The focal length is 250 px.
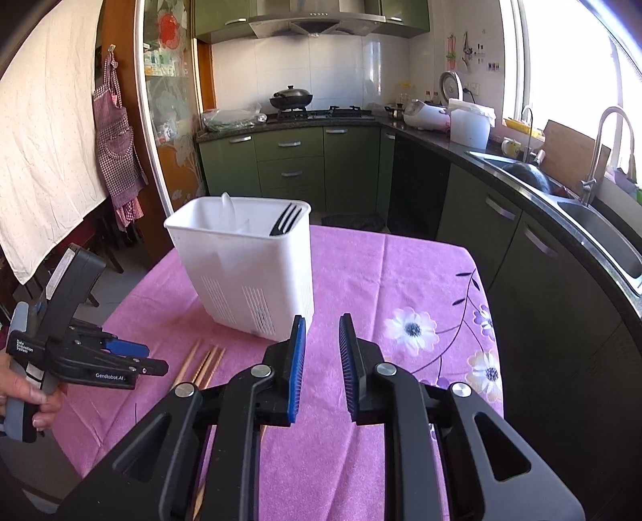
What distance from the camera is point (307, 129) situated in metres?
1.460

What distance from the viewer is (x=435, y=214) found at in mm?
996

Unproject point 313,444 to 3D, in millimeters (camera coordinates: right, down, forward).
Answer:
(-5, 171, 190)

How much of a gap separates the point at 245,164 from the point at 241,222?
1540 millimetres

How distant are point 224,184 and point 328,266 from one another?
5.126ft

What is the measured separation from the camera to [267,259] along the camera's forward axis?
193 mm

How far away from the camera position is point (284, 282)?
208mm

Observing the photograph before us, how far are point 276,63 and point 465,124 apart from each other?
159.7 centimetres

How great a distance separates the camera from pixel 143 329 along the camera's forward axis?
296 millimetres

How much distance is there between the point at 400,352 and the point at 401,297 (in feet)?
0.300

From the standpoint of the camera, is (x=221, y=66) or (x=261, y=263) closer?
(x=261, y=263)

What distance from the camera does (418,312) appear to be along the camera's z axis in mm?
311

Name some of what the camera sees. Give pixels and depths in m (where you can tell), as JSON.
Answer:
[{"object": "clear spoon", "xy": [227, 209]}, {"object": "black fork", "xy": [284, 219], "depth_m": 0.222}, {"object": "hanging apron", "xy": [116, 136]}, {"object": "white utensil holder", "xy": [249, 273], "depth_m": 0.211}]

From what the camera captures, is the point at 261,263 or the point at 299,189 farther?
the point at 299,189

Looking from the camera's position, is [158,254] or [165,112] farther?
[158,254]

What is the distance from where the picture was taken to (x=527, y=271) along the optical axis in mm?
476

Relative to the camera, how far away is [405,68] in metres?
1.589

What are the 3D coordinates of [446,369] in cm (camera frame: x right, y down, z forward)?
(14.8, 12.2, 24.1)
